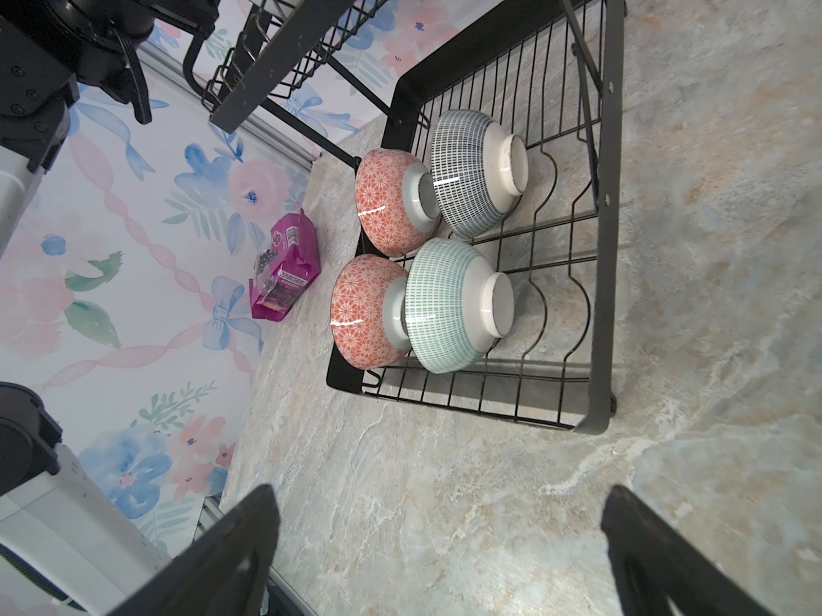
[request] what sideways move puts the gripper in line with the bowl at (457, 296)?
[reply] Right 0.8 cm
[request] How far in the gripper's pointing direction does the bowl at (457, 296) lie beyond the fingertips?
1: 27.8 cm
2: 18.0 cm
3: 43.0 cm
[reply] 2: 18.0 cm
